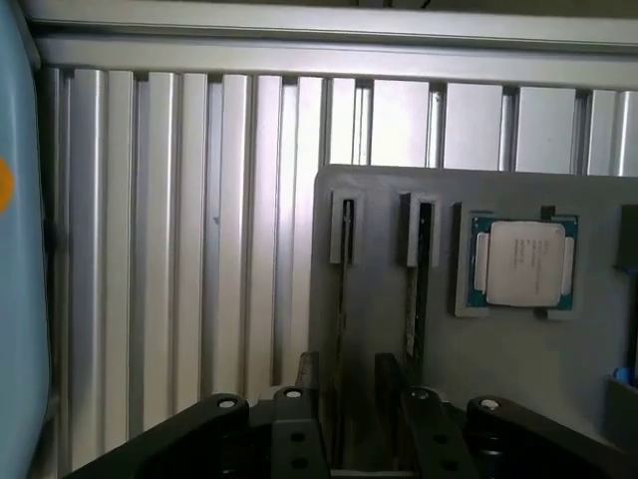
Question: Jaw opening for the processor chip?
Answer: Measured across, the processor chip comes to 5.2 centimetres.

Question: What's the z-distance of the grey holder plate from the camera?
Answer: From the lens, the grey holder plate is about 20.6 centimetres away.

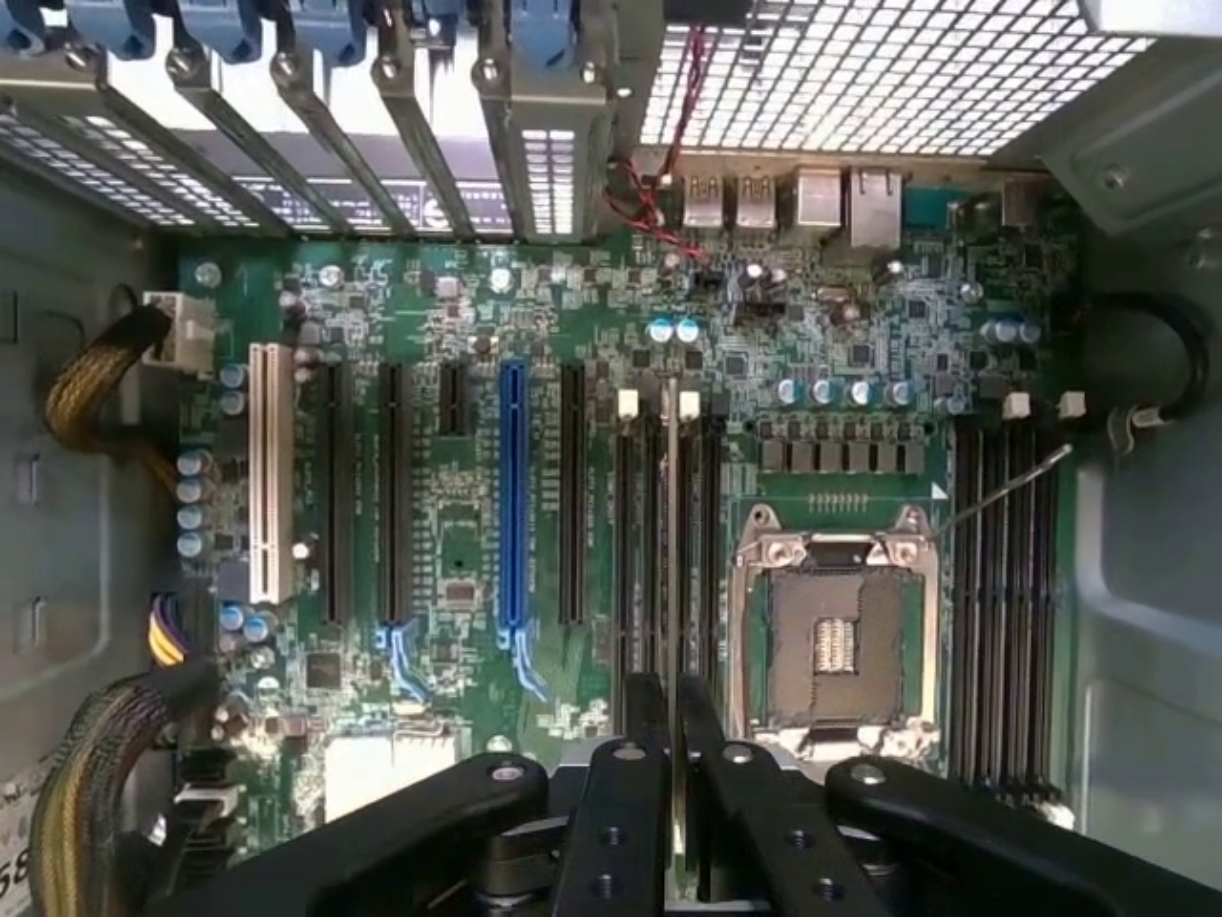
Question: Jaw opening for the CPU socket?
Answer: Measured across, the CPU socket comes to 7.7 centimetres.

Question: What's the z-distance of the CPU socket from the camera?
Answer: From the lens, the CPU socket is about 27.1 centimetres away.

